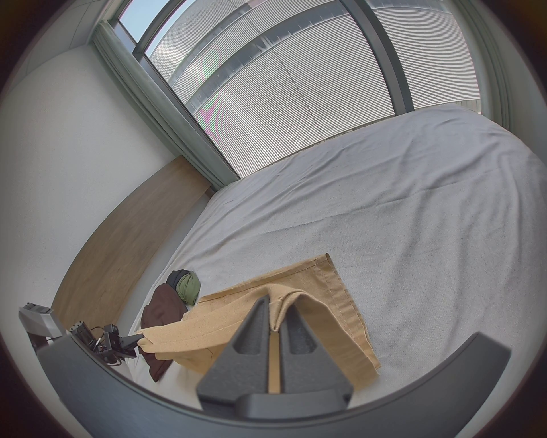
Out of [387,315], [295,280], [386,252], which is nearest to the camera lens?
[387,315]

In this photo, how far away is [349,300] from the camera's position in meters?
0.21

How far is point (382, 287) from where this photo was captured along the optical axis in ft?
0.66

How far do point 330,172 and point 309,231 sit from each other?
0.946ft

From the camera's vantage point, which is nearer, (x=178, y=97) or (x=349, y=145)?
(x=349, y=145)

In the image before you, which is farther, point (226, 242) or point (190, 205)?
point (190, 205)

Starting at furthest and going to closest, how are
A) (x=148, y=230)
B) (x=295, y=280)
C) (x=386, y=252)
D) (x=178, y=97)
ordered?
1. (x=178, y=97)
2. (x=148, y=230)
3. (x=295, y=280)
4. (x=386, y=252)

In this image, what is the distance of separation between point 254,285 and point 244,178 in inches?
37.08

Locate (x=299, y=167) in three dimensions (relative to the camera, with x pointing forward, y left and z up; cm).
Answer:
(73.4, -13.6, 26.6)

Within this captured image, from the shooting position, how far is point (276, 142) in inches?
40.66

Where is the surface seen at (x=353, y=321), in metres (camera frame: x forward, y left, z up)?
(0.181, -0.123, -0.157)

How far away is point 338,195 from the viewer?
0.42m

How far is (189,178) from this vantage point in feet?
3.73

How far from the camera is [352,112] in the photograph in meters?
0.77

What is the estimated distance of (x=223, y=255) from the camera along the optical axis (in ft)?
1.74

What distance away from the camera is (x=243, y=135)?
104.3 cm

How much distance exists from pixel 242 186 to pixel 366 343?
1.01 metres

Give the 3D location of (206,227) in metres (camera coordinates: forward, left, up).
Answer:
(0.825, 0.394, -0.053)

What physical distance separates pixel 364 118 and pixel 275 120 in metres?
0.61

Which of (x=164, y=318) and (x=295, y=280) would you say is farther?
(x=164, y=318)

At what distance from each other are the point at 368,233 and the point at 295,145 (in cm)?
93.5

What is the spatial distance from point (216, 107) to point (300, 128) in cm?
66.5

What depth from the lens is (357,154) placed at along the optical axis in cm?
52.1
